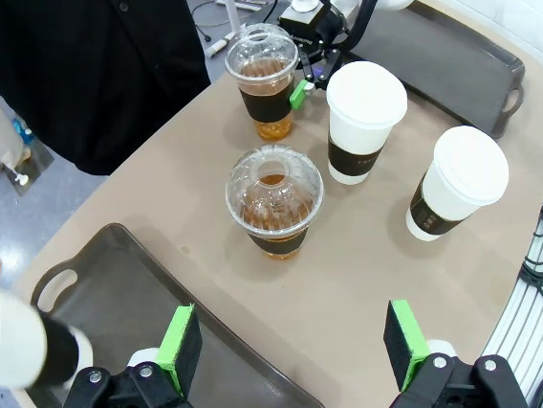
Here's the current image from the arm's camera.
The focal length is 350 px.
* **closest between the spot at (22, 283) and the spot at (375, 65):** the spot at (375, 65)
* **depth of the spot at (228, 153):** 20.5 inches
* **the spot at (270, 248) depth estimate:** 15.3 inches
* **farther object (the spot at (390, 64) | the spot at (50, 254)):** the spot at (390, 64)
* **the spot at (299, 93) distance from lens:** 17.9 inches
